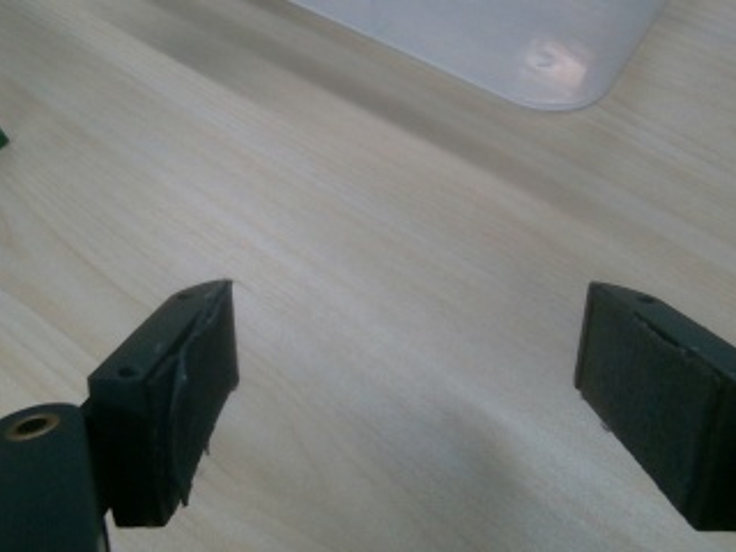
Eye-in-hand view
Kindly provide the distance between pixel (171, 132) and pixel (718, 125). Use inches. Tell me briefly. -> Around 7.8 inches, point to point.
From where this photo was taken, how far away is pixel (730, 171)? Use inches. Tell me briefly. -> Depth: 6.7 inches.
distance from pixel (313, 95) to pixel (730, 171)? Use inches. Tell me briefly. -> Around 5.9 inches.
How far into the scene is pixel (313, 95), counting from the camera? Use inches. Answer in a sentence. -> That's 7.5 inches.
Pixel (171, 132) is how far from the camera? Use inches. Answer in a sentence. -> Its depth is about 7.3 inches.
